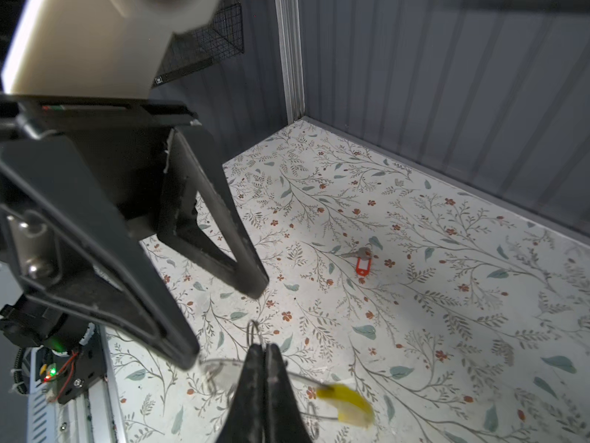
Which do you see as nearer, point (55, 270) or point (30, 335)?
point (55, 270)

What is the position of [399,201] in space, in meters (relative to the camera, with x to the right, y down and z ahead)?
(0.217, -0.042, 0.556)

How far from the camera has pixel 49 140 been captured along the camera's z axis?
69 millimetres

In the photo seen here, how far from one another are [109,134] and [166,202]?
0.046 metres

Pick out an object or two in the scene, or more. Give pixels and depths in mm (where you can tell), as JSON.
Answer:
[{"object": "small wire ring", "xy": [252, 331]}, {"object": "keys", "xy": [363, 260], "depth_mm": 470}]

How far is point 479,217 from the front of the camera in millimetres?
510

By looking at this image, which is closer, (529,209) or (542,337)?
(542,337)

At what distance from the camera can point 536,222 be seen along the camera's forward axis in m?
0.494

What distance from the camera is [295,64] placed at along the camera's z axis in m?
0.773

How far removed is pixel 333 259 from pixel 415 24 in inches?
17.79

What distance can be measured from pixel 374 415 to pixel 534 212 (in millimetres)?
472

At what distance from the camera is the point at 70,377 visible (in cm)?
36.1

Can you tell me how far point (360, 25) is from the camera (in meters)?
0.579

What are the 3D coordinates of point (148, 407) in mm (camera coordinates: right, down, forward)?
(-213, 252, 341)

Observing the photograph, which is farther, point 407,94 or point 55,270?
point 407,94

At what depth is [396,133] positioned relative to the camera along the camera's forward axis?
65.8 cm

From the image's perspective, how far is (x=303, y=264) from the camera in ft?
1.559

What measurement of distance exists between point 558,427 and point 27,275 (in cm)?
49.3
